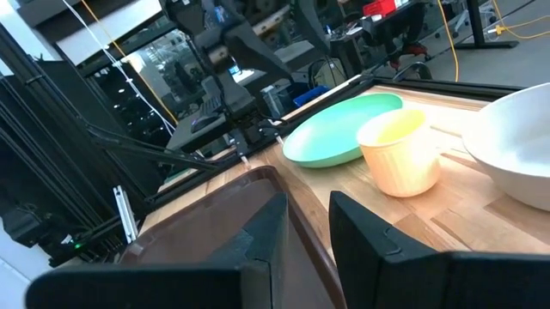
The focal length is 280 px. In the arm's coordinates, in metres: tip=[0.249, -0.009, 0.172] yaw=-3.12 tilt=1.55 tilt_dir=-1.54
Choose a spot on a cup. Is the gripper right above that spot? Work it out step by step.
Cup: pixel (400, 151)
Where the gripper would land: below the image
Offset right in the image ≈ 0.084 m
Offset up in the image ≈ 0.200 m
Image right, in the arm's axes = (cos(yaw), sin(yaw)) = (cos(-3.12), sin(-3.12)) = (-1.000, -0.022)
Image up, in the arm's axes = (-sin(yaw), cos(yaw)) = (0.022, -1.000)
Move = offset right × image right + offset up × image up = 0.084 × (-1.000, -0.022) + 0.200 × (0.022, -1.000) = (-0.080, -0.202) m
New position = tip + move = (0.249, -0.009) + (-0.080, -0.202) = (0.169, -0.211) m
Distance to move = √((-0.080)² + (-0.202)²) = 0.217 m
Lined up (within 0.02 m)? 0.217 ≥ 0.02, so no
